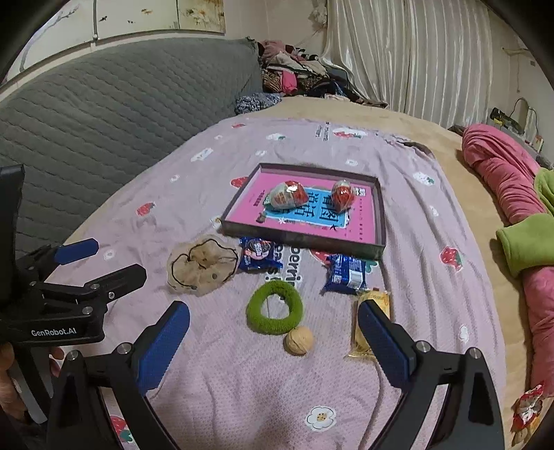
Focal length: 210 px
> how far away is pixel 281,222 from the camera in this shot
I'd estimate 41.7 centimeters.
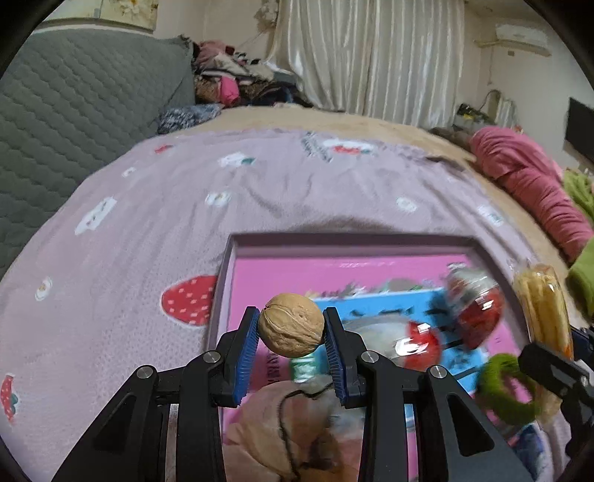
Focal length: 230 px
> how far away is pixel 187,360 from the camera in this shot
I'd estimate 14.2 centimeters.
